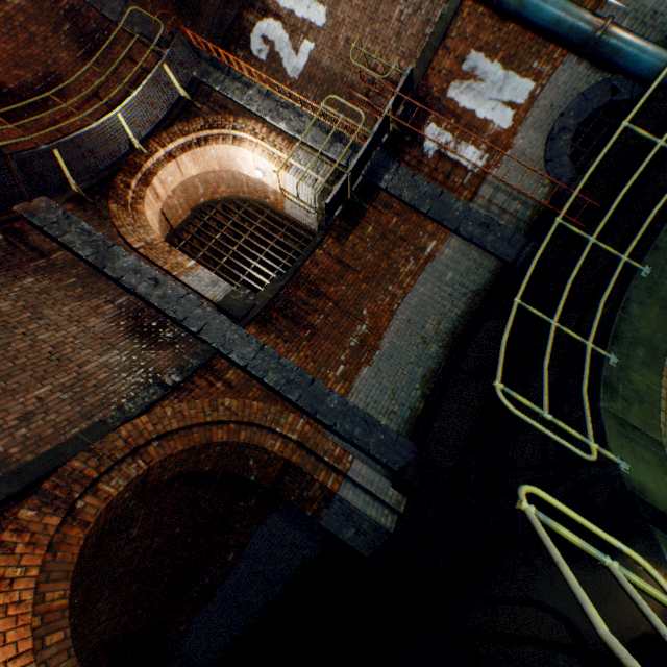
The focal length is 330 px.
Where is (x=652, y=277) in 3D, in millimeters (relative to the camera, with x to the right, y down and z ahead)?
(4134, -722, 4316)

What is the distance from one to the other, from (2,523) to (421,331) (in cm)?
713

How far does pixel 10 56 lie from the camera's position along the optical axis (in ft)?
26.2

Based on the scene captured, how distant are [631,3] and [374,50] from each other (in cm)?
484

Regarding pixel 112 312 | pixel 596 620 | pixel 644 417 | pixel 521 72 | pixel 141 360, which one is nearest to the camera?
pixel 596 620

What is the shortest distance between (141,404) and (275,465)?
2346 mm

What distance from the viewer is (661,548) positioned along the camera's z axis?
2.73 metres

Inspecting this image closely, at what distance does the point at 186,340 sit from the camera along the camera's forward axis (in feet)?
20.8

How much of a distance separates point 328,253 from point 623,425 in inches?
245

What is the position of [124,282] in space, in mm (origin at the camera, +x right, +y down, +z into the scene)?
(-4046, -979, 6457)

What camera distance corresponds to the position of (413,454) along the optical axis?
6.14 m

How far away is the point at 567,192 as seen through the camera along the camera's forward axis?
740 centimetres

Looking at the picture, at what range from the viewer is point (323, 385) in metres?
6.47

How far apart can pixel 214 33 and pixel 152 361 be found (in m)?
8.64

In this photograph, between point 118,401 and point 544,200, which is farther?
point 544,200

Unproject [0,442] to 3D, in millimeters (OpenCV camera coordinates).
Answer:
(-3994, 1306, 4000)

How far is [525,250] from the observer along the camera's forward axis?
762 centimetres

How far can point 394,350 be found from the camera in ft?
24.2

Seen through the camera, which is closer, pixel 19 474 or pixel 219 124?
pixel 19 474

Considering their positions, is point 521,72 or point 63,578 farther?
point 521,72

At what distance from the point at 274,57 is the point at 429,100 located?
406 centimetres

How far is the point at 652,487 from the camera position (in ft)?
9.64

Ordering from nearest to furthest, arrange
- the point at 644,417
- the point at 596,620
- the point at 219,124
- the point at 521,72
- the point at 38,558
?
1. the point at 596,620
2. the point at 38,558
3. the point at 644,417
4. the point at 521,72
5. the point at 219,124
